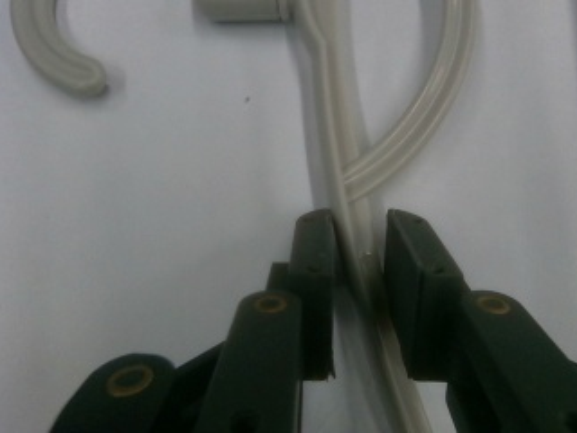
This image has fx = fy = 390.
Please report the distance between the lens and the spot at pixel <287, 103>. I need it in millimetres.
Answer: 108 millimetres
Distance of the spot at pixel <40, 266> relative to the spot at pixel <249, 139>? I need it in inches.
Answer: 2.7 inches
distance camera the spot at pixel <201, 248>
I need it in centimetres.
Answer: 11.4 centimetres
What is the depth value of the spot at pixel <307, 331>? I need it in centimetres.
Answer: 7.1 centimetres
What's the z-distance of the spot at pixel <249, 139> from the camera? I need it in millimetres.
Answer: 117 millimetres
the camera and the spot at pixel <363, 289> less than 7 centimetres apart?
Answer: nope
